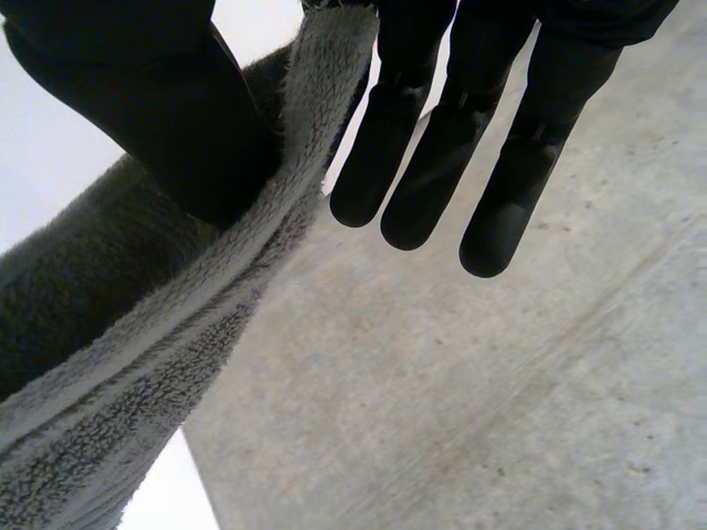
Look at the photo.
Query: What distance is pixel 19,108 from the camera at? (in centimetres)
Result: 63.7 cm
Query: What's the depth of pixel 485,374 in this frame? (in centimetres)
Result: 70.5 cm
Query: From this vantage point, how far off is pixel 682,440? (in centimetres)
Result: 57.7 cm
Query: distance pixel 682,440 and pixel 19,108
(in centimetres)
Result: 104.4 cm
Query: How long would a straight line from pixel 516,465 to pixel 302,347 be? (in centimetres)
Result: 42.1 cm
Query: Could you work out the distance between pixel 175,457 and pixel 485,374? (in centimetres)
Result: 55.5 cm
